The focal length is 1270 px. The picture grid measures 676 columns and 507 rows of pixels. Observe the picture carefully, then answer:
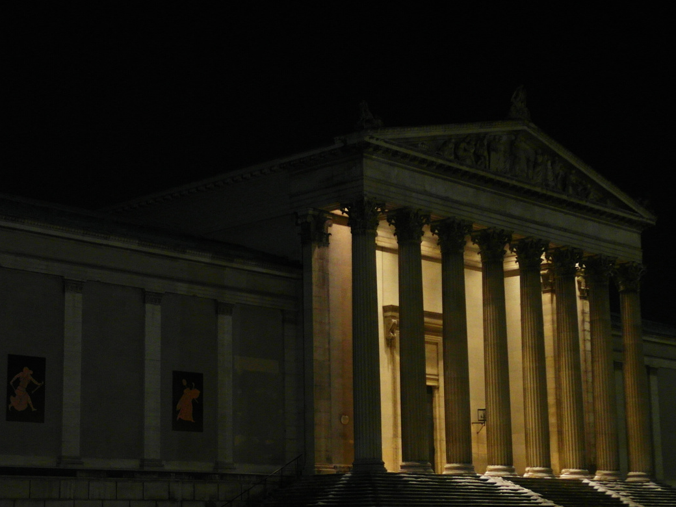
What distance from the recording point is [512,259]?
5463 centimetres

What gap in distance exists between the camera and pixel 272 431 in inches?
1772

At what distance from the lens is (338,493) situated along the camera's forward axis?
4111cm

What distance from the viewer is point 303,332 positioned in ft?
150

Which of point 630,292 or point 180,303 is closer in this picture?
point 180,303

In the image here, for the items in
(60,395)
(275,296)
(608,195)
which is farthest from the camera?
(608,195)

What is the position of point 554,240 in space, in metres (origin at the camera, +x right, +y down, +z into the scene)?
(8.93, -0.52, 52.80)

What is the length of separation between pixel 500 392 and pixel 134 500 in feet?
51.3

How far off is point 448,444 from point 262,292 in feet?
28.9

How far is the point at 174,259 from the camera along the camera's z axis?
1685 inches

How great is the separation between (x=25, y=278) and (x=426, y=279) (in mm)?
19478

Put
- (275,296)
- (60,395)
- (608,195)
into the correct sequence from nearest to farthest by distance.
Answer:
(60,395)
(275,296)
(608,195)

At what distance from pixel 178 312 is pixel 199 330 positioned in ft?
3.49

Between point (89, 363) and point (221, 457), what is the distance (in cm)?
612

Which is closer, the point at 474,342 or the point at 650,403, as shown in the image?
the point at 474,342

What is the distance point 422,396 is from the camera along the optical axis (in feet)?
148

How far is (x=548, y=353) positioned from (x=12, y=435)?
25.8 m

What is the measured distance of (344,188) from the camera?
45.1 m

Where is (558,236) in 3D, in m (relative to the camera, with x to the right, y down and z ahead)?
(9.17, -0.71, 53.12)

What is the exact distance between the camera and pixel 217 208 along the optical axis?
49.7 metres

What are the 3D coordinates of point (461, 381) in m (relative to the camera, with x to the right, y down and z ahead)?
(4.55, 4.74, 47.02)

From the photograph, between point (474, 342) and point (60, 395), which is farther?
point (474, 342)

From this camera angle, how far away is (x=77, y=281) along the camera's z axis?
39.8m
